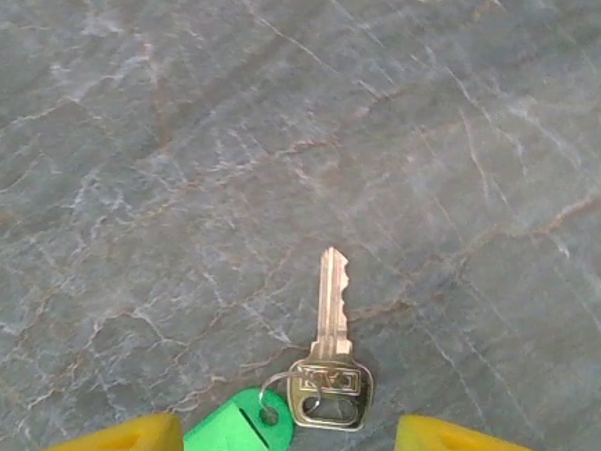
The green plastic tag at (234, 444) sits sixteen centimetres from the camera.
Going straight from the green plastic tag at (234, 444) to the keys at (329, 324) covers five centimetres.
Seen from the camera, pixel (319, 186) lies at a depth of sixteen centimetres.
From the lens, the keys at (329, 324) are about sixteen centimetres away.
In camera coordinates, pixel (419, 195) has a depth of sixteen centimetres.
Measured in 3D, the distance from pixel (245, 264) to pixel (419, 195) is six centimetres.
The picture puts pixel (507, 192) at a depth of fifteen centimetres.
